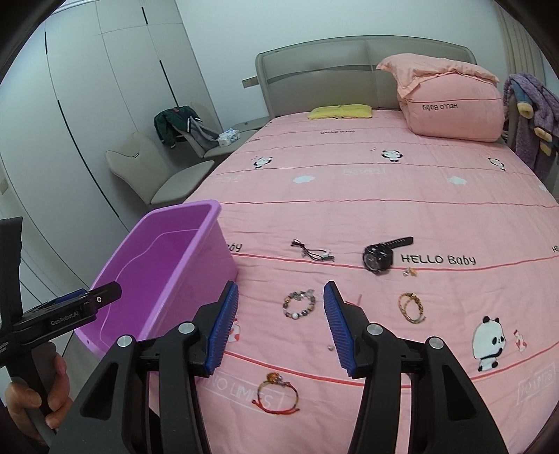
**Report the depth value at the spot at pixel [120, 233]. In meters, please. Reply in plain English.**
The spot at pixel [120, 233] lies at roughly 1.194 m from the camera.

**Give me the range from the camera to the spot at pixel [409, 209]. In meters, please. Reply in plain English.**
The spot at pixel [409, 209] appears at a camera distance of 0.518 m.

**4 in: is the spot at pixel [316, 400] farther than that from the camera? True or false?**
True

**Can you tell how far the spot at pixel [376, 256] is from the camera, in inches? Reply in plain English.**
The spot at pixel [376, 256] lies at roughly 15.5 in from the camera.

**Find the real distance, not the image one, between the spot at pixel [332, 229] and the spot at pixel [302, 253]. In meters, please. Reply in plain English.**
distance from the spot at pixel [332, 229] to the spot at pixel [302, 253] is roughly 0.108 m

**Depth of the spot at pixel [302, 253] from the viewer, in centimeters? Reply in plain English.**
The depth of the spot at pixel [302, 253] is 50.0 cm.

